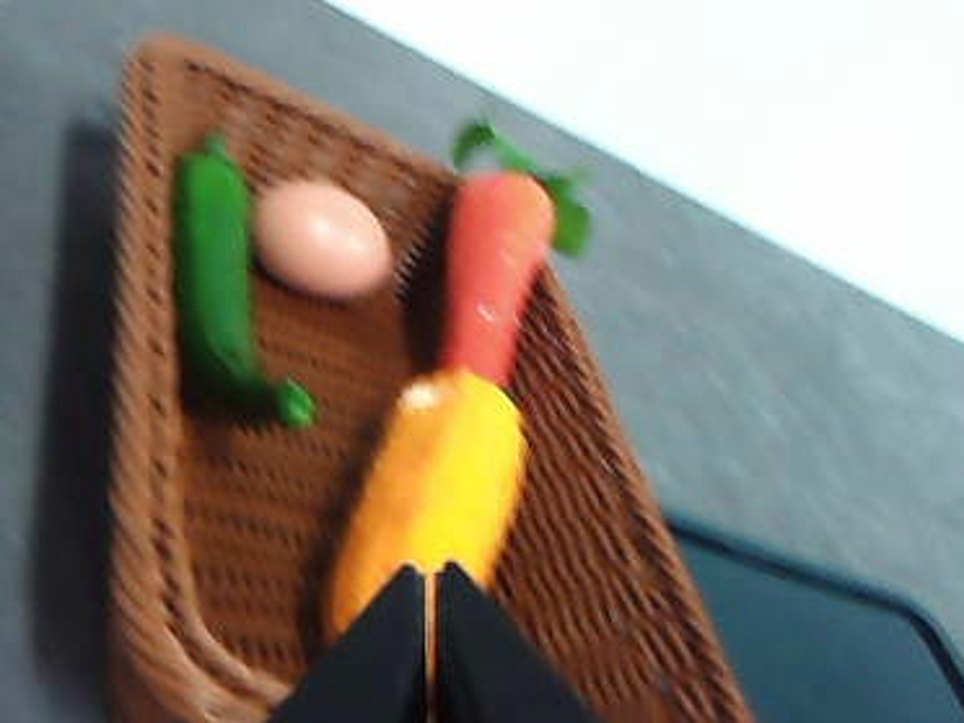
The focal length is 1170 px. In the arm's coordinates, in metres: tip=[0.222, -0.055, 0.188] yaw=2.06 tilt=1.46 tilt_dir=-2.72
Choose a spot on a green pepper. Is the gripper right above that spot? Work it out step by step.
Green pepper: pixel (218, 283)
Going straight down, the gripper lands: below the picture
Error right in the picture: about -0.012 m
Error up in the picture: about 0.258 m
Picture right, in the arm's axes = (cos(yaw), sin(yaw)) = (cos(2.06), sin(2.06)) = (-0.470, 0.883)
Picture up, in the arm's axes = (-sin(yaw), cos(yaw)) = (-0.883, -0.470)
Move = error right * picture right + error up * picture up = -0.012 * (-0.470, 0.883) + 0.258 * (-0.883, -0.470) = (-0.222, -0.132) m
Target = tip + move = (0.222, -0.055) + (-0.222, -0.132) = (0.000, -0.187) m
Distance to move = sqrt((-0.222)^2 + (-0.132)^2) = 0.258 m
Lined up (within 0.02 m)? 0.258 >= 0.02, so no
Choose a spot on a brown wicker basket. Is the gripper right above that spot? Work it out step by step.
Brown wicker basket: pixel (167, 542)
Going straight down, the gripper lands: below the picture
Error right in the picture: about -0.006 m
Error up in the picture: about 0.110 m
Picture right, in the arm's axes = (cos(yaw), sin(yaw)) = (cos(2.06), sin(2.06)) = (-0.470, 0.883)
Picture up, in the arm's axes = (-sin(yaw), cos(yaw)) = (-0.883, -0.470)
Move = error right * picture right + error up * picture up = -0.006 * (-0.470, 0.883) + 0.110 * (-0.883, -0.470) = (-0.094, -0.057) m
Target = tip + move = (0.222, -0.055) + (-0.094, -0.057) = (0.128, -0.112) m
Distance to move = sqrt((-0.094)^2 + (-0.057)^2) = 0.110 m
Lined up (within 0.02 m)? 0.110 >= 0.02, so no
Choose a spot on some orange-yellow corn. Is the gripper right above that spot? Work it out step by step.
Orange-yellow corn: pixel (436, 491)
Going straight down, the gripper lands: below the picture
Error right in the picture: about 0.066 m
Error up in the picture: about 0.186 m
Picture right, in the arm's axes = (cos(yaw), sin(yaw)) = (cos(2.06), sin(2.06)) = (-0.470, 0.883)
Picture up, in the arm's axes = (-sin(yaw), cos(yaw)) = (-0.883, -0.470)
Move = error right * picture right + error up * picture up = 0.066 * (-0.470, 0.883) + 0.186 * (-0.883, -0.470) = (-0.195, -0.029) m
Target = tip + move = (0.222, -0.055) + (-0.195, -0.029) = (0.027, -0.084) m
Distance to move = sqrt((-0.195)^2 + (-0.029)^2) = 0.197 m
Lined up (within 0.02 m)? 0.197 >= 0.02, so no
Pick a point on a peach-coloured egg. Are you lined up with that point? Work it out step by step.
Peach-coloured egg: pixel (325, 242)
Going straight down, the gripper lands: below the picture
Error right in the picture: about 0.019 m
Error up in the picture: about 0.314 m
Picture right, in the arm's axes = (cos(yaw), sin(yaw)) = (cos(2.06), sin(2.06)) = (-0.470, 0.883)
Picture up, in the arm's axes = (-sin(yaw), cos(yaw)) = (-0.883, -0.470)
Move = error right * picture right + error up * picture up = 0.019 * (-0.470, 0.883) + 0.314 * (-0.883, -0.470) = (-0.286, -0.131) m
Target = tip + move = (0.222, -0.055) + (-0.286, -0.131) = (-0.064, -0.186) m
Distance to move = sqrt((-0.286)^2 + (-0.131)^2) = 0.315 m
Lined up (within 0.02 m)? 0.315 >= 0.02, so no
